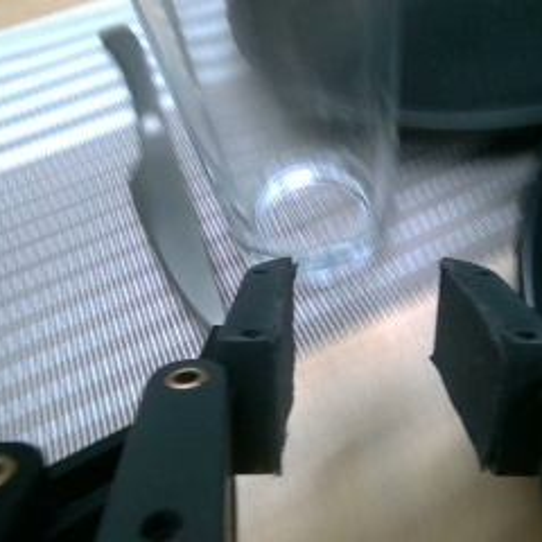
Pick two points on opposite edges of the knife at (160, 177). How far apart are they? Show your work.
Real span ≈ 2.3 cm
Edge pixels: (129, 188), (182, 171)
Span in the image = √((182 - 129)² + (188 - 171)²) = 56 px
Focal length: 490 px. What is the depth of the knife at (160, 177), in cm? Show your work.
Distance = focal length × real span / span in the image = 490 × 2.3 / 56 = 20.1 cm
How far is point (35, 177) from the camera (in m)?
0.22
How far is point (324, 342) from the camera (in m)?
0.15
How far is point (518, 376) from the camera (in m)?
0.07
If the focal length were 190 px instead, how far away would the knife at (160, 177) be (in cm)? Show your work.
Distance = focal length × real span / span in the image = 190 × 2.3 / 56 = 7.8 cm
